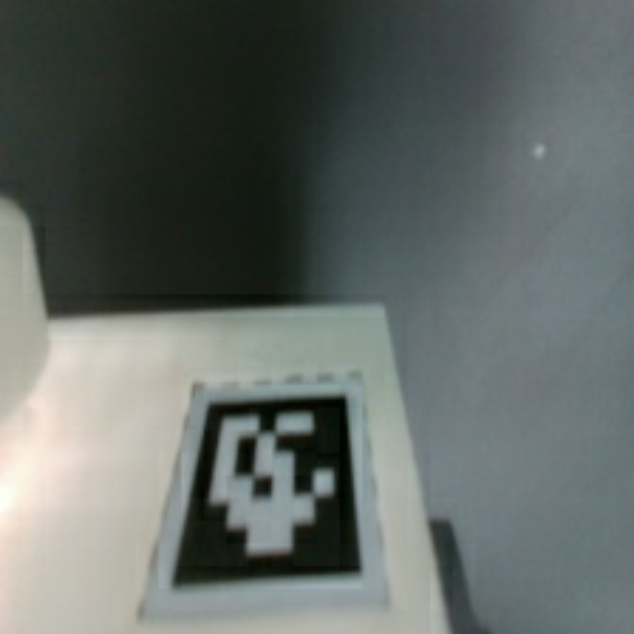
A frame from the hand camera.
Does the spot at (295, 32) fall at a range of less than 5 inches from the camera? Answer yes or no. yes
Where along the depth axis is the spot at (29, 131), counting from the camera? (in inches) 4.0 inches from the camera.
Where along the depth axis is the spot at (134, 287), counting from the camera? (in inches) I'd estimate 4.4 inches.
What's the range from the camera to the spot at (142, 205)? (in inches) I'd estimate 4.2 inches.
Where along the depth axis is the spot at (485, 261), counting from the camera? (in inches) Its depth is about 4.4 inches.
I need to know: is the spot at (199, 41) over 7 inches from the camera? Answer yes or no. no
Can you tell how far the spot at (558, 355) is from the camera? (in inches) It's about 4.7 inches away.
